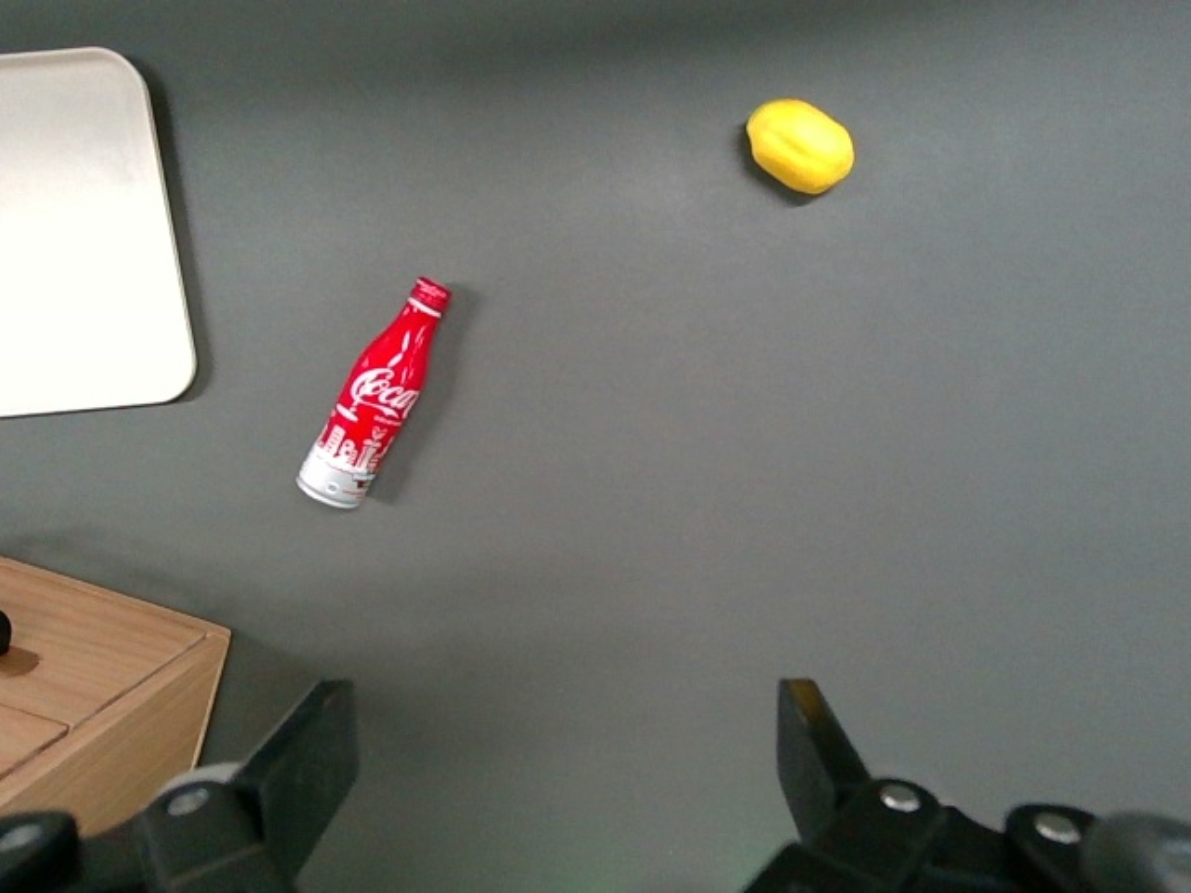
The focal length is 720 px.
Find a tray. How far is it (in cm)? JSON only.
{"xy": [84, 224], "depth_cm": 55.7}
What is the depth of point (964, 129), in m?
0.546
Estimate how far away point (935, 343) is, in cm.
57.2
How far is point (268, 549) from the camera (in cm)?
60.2
